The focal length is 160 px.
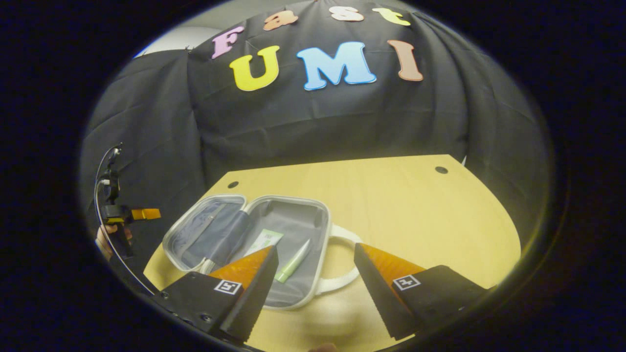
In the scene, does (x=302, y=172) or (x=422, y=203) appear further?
(x=302, y=172)

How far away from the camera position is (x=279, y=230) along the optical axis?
35.9 cm

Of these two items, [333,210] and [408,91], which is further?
[408,91]

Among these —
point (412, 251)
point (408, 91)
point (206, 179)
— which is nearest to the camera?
point (412, 251)

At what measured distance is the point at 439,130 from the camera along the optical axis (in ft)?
1.91

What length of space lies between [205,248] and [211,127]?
0.91 m

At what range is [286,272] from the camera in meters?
0.24

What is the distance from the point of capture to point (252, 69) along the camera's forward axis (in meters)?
0.59

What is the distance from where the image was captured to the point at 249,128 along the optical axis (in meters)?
0.78

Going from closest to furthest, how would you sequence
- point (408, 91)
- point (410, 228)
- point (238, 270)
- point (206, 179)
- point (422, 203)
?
point (238, 270) < point (410, 228) < point (422, 203) < point (408, 91) < point (206, 179)

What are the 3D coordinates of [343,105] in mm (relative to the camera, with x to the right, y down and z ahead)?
(134, -395, 644)

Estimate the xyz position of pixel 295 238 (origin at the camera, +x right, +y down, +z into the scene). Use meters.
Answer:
(-0.043, 0.148, 0.331)

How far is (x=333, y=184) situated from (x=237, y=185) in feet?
1.37

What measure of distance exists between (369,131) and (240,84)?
76.2 cm

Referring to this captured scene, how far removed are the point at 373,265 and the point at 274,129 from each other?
809 millimetres

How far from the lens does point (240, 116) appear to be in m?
0.75

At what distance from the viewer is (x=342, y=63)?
20.68 inches

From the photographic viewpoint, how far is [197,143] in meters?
0.81

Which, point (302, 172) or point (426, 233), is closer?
point (426, 233)

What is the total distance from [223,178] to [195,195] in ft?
1.19

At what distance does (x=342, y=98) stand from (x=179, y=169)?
3.454 feet

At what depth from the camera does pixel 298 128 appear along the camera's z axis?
2.447 feet

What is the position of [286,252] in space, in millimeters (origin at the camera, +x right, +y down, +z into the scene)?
(-58, 172, 297)
